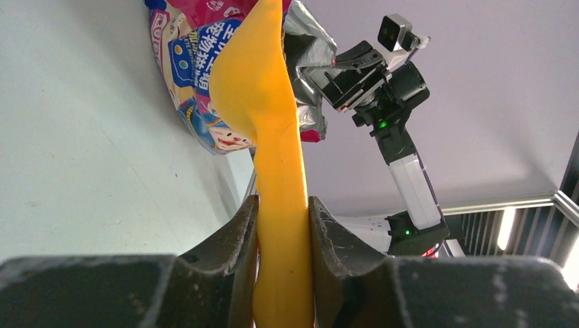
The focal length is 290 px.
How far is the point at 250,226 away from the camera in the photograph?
3.96 inches

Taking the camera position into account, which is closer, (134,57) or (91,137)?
(91,137)

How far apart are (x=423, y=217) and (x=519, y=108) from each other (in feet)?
1.60

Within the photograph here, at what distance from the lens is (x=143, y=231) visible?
0.38 metres

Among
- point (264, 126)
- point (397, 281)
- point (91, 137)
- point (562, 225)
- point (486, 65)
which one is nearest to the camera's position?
point (397, 281)

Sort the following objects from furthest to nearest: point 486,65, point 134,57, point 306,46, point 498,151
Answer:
point 498,151 > point 486,65 > point 134,57 > point 306,46

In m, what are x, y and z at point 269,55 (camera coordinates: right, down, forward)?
(-0.011, -0.057, 0.151)

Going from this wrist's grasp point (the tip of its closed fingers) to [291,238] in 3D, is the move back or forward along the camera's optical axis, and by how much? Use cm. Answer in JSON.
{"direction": "back", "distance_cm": 3.3}

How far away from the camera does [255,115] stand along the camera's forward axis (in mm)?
148

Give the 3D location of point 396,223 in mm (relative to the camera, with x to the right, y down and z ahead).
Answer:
(233, 130, 652)

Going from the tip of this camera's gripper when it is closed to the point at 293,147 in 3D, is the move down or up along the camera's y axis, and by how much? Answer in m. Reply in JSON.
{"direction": "up", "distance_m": 0.026}

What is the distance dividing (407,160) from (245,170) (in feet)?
1.41

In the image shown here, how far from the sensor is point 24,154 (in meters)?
0.25

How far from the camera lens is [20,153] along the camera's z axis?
0.793 ft

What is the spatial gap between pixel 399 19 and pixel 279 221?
0.43 metres

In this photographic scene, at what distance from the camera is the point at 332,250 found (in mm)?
79

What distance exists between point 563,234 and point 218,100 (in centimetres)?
323.0

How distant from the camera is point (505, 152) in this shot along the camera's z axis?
2.862 ft

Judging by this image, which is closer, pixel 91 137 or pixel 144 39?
pixel 91 137

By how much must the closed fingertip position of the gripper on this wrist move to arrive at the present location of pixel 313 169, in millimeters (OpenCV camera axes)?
(75, -1, 817)

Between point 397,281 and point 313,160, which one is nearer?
point 397,281

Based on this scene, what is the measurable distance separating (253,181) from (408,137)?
0.46 m

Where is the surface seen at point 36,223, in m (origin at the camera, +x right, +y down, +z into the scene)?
(-0.217, 0.050, 0.247)

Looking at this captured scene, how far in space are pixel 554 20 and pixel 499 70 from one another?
140 millimetres

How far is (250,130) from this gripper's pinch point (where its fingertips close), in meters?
0.04

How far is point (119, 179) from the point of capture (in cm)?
34.5

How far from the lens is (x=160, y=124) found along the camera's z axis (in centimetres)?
44.1
